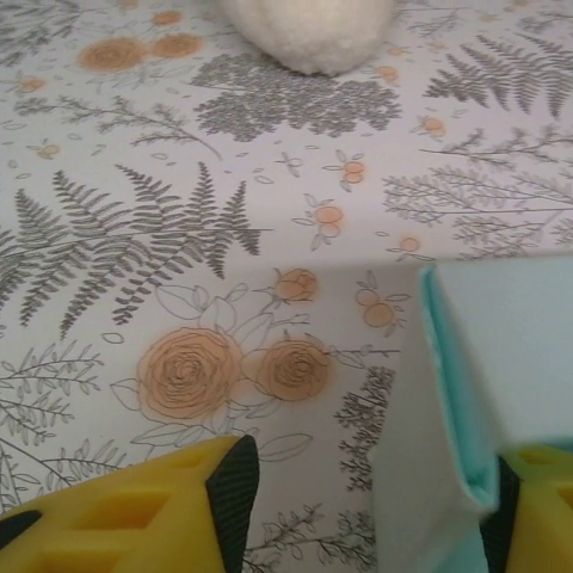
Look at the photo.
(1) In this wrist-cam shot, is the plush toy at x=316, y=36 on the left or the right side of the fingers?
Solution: Left.
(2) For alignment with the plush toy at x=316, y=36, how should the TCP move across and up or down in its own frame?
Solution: Left 2.3 cm; up 8.5 cm.
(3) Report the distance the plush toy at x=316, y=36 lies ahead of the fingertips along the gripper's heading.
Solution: 22.0 cm.
